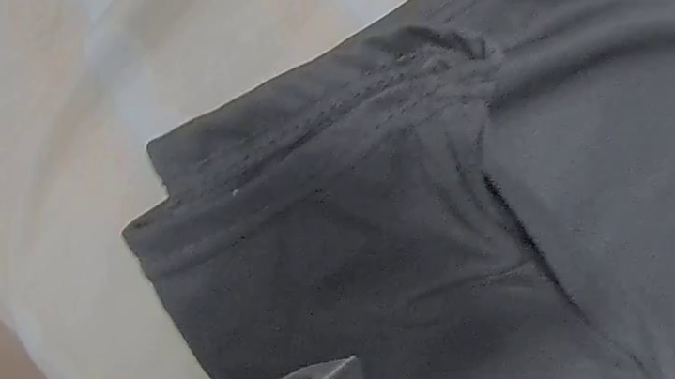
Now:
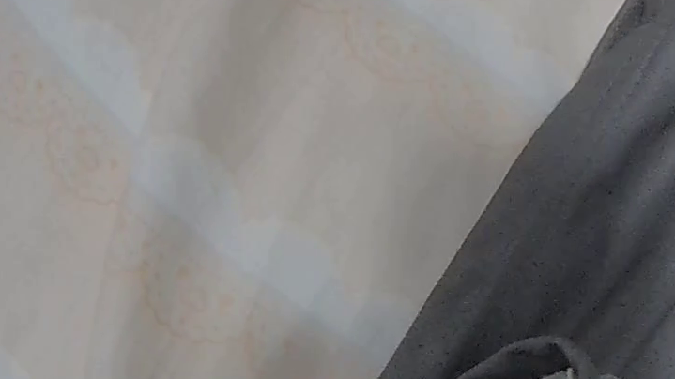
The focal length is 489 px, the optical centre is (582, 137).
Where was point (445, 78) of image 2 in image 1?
out of view
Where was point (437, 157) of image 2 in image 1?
out of view
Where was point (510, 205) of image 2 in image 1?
out of view
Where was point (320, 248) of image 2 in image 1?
out of view
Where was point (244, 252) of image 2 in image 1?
out of view
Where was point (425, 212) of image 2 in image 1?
out of view
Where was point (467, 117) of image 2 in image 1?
out of view
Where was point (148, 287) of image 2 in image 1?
out of view
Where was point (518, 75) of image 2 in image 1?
out of view
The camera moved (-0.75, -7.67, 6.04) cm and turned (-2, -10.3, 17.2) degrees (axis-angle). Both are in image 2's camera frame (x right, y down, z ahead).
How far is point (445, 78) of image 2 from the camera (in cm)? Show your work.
Same point in image 1: out of view, so can't triangulate
Depth ≈ 12.6 cm
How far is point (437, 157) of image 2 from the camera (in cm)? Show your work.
Same point in image 1: out of view, so can't triangulate
Depth ≈ 12.1 cm
